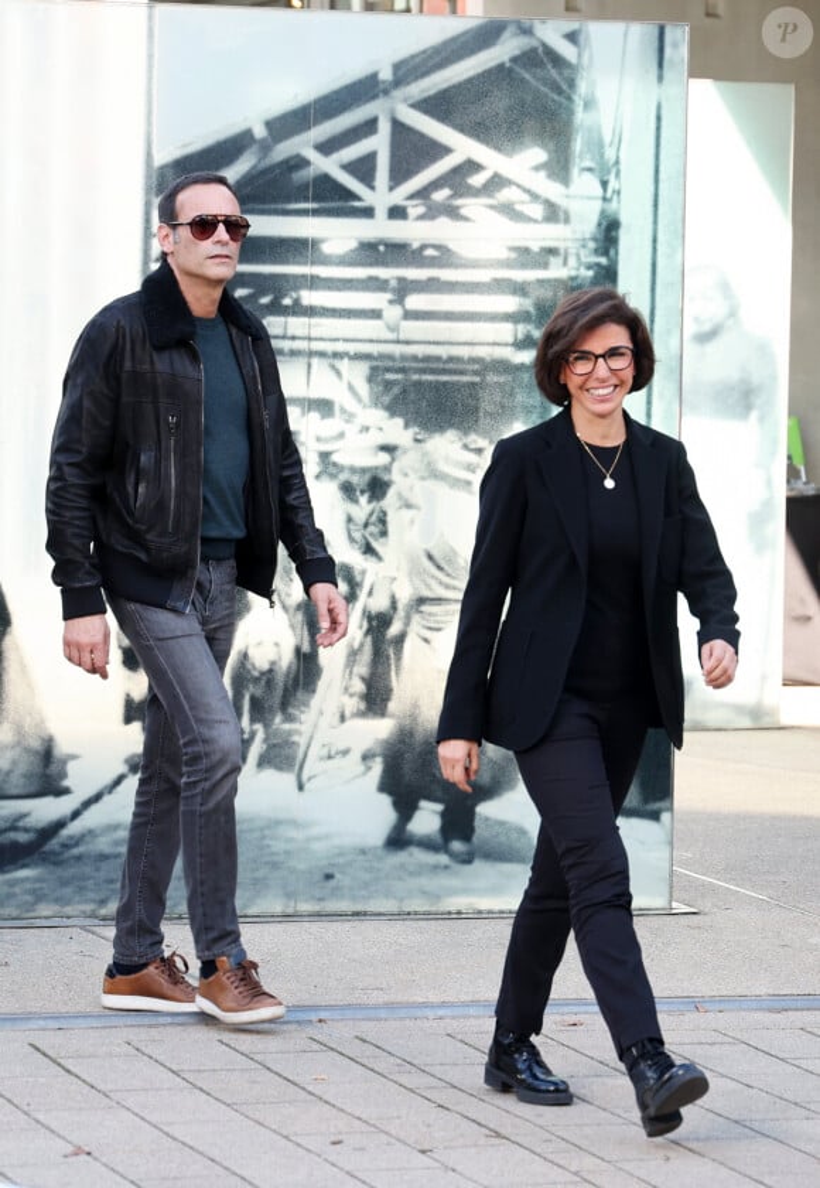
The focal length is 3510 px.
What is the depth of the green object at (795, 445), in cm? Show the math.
Opposite edges: (790, 416), (798, 468)
True size: about 33.5 cm
Size in the image = sqrt((798 - 790)^2 + (468 - 416)^2) = 53 px
Distance = focal length * true size / size in the image = 3510 * 33.5 / 53 = 2218.6 cm
